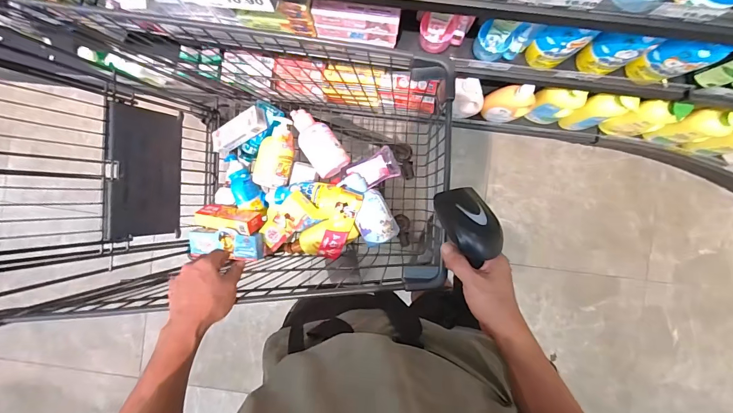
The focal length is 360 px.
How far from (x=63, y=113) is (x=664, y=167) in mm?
1687

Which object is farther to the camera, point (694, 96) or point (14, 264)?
point (694, 96)

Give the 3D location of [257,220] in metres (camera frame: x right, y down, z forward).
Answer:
(-0.248, 0.031, 0.810)

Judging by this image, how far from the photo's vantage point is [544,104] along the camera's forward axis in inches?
38.59

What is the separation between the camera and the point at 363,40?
2.513 feet

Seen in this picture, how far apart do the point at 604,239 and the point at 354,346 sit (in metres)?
1.22

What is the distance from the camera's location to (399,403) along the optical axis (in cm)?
30.2

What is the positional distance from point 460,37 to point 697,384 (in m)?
1.47

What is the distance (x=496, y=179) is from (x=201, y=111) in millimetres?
959

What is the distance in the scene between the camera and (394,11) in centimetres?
66.3

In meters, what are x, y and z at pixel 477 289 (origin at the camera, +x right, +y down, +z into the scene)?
(0.133, 0.099, 0.427)

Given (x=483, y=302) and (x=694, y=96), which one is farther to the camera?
(x=694, y=96)

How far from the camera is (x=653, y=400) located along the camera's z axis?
1271 mm

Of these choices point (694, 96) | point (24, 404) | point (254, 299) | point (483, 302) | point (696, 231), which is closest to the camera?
point (483, 302)

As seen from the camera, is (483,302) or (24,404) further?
(24,404)

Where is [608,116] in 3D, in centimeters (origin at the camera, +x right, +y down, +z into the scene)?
(64.4, -23.8, 94.8)

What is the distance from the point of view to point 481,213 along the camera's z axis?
0.45 meters

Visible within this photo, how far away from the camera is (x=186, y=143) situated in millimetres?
803

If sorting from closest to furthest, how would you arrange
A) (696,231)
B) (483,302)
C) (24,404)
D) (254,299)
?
(483,302) → (254,299) → (696,231) → (24,404)

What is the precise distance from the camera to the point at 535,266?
1279 mm

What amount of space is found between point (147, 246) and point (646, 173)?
1565 mm

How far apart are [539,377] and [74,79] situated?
82.9 cm

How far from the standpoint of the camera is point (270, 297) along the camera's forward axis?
534mm
